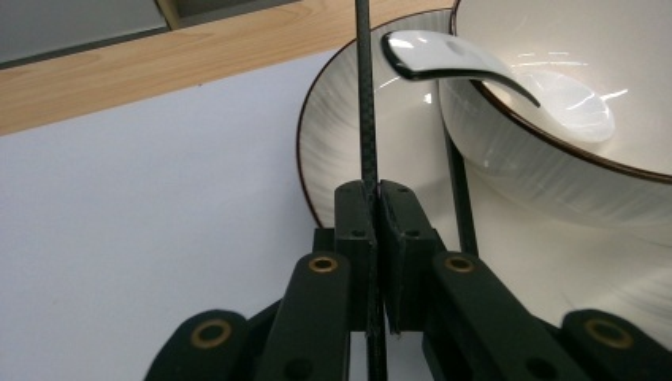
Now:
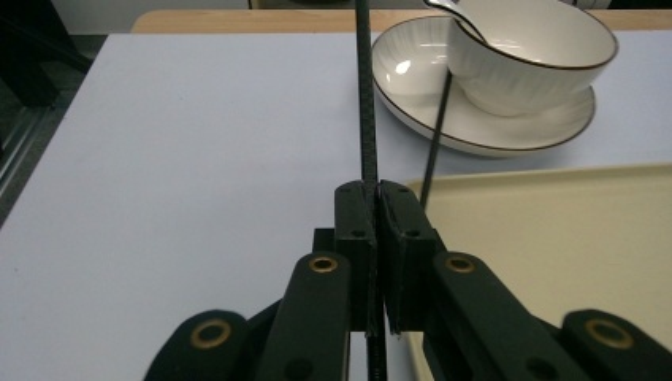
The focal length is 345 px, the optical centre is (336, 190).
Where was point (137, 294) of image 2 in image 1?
out of view
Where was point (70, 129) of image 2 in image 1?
out of view
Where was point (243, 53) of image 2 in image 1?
[76, 163]
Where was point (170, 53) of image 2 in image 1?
out of view
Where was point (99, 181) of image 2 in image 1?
out of view
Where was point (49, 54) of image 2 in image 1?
out of view
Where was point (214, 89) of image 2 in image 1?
[21, 274]
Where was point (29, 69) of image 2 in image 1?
out of view
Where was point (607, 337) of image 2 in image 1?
on the gripper
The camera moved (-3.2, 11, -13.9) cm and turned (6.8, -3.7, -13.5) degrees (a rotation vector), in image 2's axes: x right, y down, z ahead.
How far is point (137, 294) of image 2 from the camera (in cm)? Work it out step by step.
Match in image 1: out of view, so can't triangulate
Depth ≈ 18.7 cm
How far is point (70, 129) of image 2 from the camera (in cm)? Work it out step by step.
Match in image 1: out of view, so can't triangulate
Depth ≈ 25.9 cm
